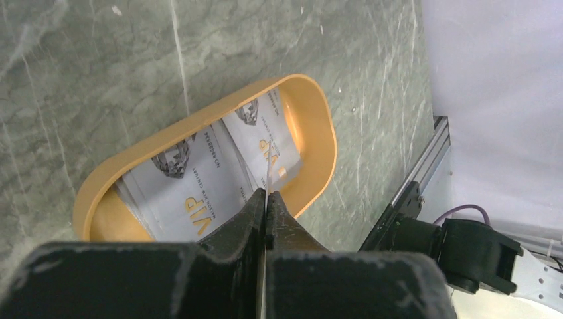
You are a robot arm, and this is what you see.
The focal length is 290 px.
If the gripper were to line up with the orange tray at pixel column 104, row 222, would it shift left or right?
Left

what depth is the orange tray at
15.3 centimetres

